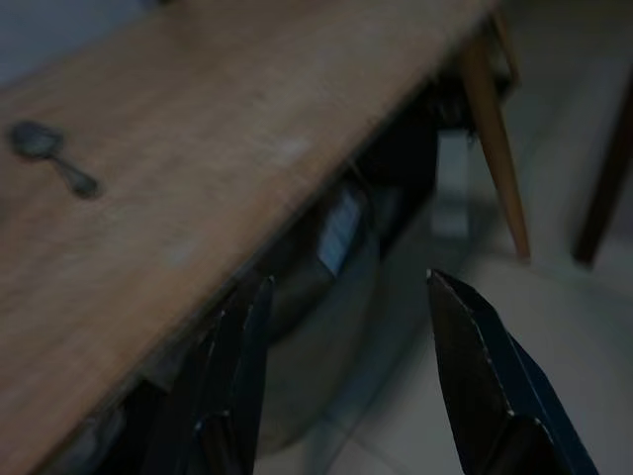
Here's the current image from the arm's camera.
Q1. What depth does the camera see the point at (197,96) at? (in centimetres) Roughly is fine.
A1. The point at (197,96) sits about 43 centimetres away.

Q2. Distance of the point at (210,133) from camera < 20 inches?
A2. yep

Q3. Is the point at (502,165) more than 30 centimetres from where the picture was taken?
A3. yep

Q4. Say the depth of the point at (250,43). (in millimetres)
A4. 503 millimetres, roughly.

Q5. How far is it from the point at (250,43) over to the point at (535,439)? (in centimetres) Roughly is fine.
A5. Roughly 53 centimetres.

